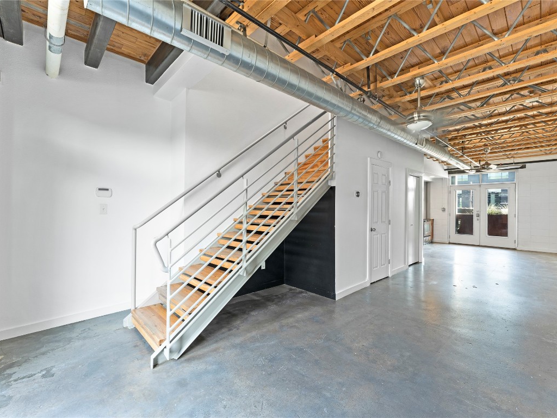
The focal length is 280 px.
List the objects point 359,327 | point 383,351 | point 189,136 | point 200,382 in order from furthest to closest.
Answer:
point 189,136
point 359,327
point 383,351
point 200,382

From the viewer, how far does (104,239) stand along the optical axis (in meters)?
3.64

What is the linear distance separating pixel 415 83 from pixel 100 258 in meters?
4.93

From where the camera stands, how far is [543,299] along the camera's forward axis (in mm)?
4136

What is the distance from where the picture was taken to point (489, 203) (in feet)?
32.4

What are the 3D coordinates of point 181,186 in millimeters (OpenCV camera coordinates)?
(-1332, -305, 3864)

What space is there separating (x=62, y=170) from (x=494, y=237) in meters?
12.3

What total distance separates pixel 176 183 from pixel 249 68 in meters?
2.08

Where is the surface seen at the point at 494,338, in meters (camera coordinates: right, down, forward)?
(2.37, 1.42, 2.92)

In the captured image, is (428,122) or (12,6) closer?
(12,6)

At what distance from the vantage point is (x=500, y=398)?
1999 mm

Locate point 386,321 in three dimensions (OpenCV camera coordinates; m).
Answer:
(1.37, 1.41, 3.41)

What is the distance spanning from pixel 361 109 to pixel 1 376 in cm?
466

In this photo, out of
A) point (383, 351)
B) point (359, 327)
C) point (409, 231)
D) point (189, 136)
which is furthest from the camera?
point (409, 231)

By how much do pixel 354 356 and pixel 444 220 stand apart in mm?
10226

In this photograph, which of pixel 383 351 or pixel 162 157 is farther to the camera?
pixel 162 157

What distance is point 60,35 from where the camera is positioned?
2556 mm

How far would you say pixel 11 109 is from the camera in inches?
121

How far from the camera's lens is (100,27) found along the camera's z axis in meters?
2.79

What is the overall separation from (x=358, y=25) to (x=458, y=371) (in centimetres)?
355

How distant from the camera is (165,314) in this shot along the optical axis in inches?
121

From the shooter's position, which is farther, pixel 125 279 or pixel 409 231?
pixel 409 231

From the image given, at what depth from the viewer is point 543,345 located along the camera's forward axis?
2.76m
